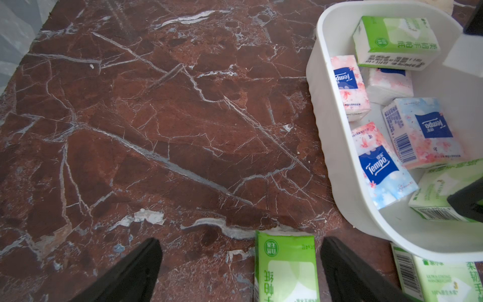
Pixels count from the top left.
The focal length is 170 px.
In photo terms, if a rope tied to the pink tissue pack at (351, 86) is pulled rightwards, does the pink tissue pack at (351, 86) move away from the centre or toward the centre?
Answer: away from the centre
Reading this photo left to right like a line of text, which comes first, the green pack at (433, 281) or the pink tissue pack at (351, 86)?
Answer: the pink tissue pack
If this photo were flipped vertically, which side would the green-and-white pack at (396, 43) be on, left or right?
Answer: right
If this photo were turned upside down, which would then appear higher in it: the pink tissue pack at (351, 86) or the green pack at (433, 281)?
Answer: the green pack
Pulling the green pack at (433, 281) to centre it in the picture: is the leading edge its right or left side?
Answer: left
